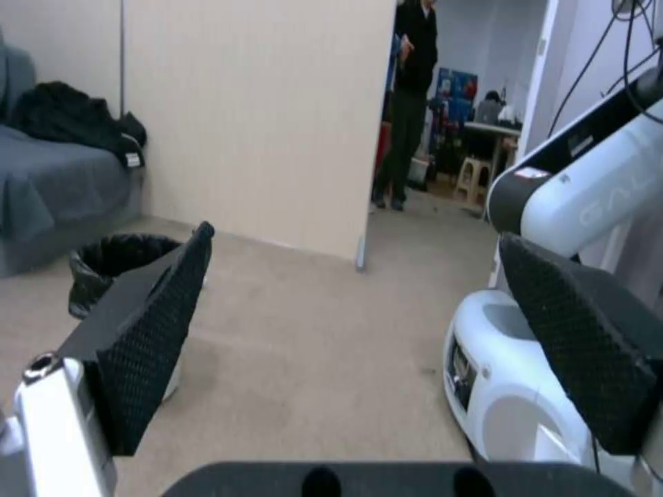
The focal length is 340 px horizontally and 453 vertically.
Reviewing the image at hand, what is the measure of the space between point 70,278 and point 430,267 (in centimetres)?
166.2

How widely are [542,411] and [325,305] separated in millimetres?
799

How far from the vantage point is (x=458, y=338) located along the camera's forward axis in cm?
90.1

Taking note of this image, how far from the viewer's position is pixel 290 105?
166.6 cm

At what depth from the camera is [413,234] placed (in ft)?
8.21

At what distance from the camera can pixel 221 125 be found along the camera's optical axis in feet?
5.57

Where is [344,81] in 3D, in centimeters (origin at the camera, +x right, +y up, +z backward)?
(5.7, 61.7, -163.4)

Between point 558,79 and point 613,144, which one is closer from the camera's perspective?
point 613,144

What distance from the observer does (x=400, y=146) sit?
2.98m

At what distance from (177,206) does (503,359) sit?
162.8 centimetres

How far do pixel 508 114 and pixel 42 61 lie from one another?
3.54 meters

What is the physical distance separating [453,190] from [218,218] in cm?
393.1

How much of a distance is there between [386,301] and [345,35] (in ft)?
3.12

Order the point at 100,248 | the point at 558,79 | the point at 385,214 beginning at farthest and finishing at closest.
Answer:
the point at 385,214, the point at 558,79, the point at 100,248

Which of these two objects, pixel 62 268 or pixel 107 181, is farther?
pixel 107 181

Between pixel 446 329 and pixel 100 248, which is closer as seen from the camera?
pixel 100 248

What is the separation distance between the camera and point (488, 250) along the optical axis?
2.51 m

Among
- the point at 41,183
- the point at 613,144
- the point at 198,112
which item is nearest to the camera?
the point at 613,144

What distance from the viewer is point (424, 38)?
2.78m

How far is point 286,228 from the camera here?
5.865 feet

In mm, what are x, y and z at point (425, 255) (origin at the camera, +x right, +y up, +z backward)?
(573, -19, -2118)

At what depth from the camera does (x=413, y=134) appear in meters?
2.98

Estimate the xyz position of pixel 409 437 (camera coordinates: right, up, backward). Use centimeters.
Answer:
(18.8, -34.5, -83.6)
